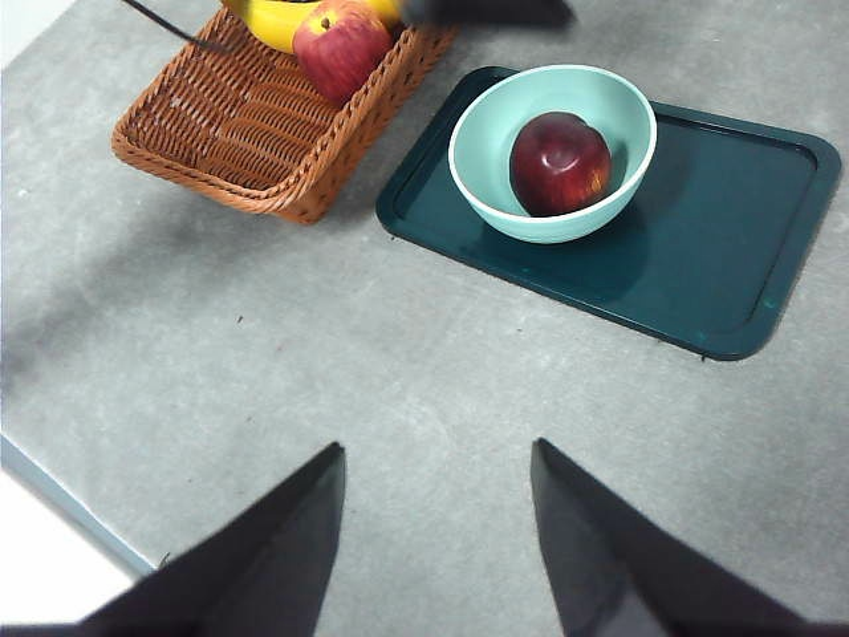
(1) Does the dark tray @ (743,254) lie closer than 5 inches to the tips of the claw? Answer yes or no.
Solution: No.
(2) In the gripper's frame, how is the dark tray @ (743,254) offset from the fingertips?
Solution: Right 7.1 inches / down 0.8 inches / forward 9.3 inches.
